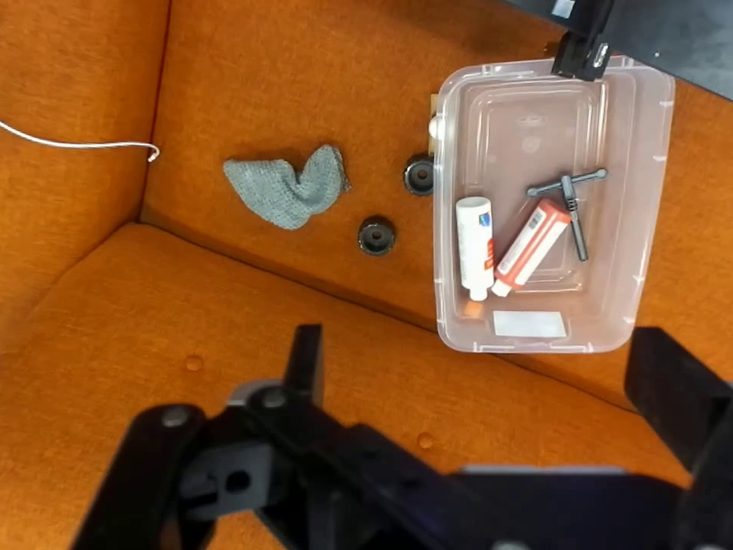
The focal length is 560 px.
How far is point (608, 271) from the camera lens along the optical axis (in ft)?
2.769

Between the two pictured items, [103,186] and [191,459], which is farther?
[103,186]

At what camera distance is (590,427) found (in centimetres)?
95.3

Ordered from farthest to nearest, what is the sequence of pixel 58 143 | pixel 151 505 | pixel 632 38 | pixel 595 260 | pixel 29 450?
pixel 595 260 → pixel 58 143 → pixel 29 450 → pixel 632 38 → pixel 151 505

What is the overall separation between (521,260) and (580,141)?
0.195m

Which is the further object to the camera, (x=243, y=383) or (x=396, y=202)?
(x=396, y=202)

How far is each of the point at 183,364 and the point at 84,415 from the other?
137 mm

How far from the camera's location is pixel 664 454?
0.967 m

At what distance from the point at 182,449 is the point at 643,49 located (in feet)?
1.777

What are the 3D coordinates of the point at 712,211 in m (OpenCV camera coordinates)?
(0.528, -0.096, 0.847)

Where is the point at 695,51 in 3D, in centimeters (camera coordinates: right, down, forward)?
(29.3, -19.9, 49.5)

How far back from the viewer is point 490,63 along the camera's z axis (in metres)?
0.797

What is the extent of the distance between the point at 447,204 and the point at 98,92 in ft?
1.624

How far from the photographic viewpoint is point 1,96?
75.4 centimetres

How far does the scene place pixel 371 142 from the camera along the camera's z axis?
2.824 feet

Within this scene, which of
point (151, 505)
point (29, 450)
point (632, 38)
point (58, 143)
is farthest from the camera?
point (58, 143)

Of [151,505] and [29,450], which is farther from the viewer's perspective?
[29,450]

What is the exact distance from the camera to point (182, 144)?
0.894m

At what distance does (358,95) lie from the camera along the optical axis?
32.64 inches

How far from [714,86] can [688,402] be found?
49.3 centimetres

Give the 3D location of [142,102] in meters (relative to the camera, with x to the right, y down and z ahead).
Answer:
(-0.333, -0.256, 0.841)

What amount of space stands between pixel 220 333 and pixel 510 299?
0.474 m

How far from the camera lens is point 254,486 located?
11.5 centimetres
